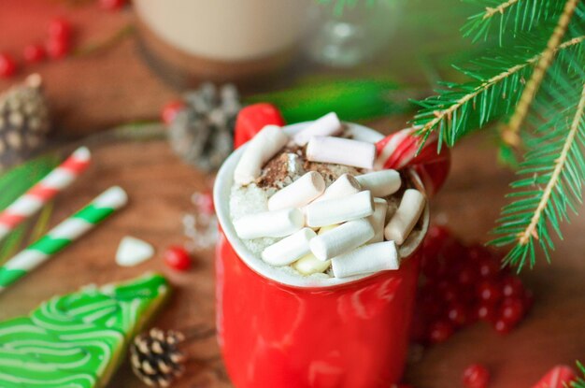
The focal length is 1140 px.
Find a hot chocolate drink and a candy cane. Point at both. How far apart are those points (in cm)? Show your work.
Hot chocolate drink: at (324, 203), depth ≈ 40.1 cm
Candy cane: at (408, 156), depth ≈ 42.3 cm
Difference across the image ≈ 3.6 cm
Depth difference = 42.3 − 40.1 = 2.2 cm
Total distance = √(difference across the image² + depth difference²) = √(3.6² + 2.2²) = 4.2 cm
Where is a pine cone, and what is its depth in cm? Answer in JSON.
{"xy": [206, 126], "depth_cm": 55.8}
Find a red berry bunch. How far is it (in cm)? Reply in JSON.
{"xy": [464, 289], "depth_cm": 50.4}
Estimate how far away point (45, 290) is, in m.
0.514
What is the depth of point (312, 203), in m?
0.405
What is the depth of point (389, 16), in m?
0.629
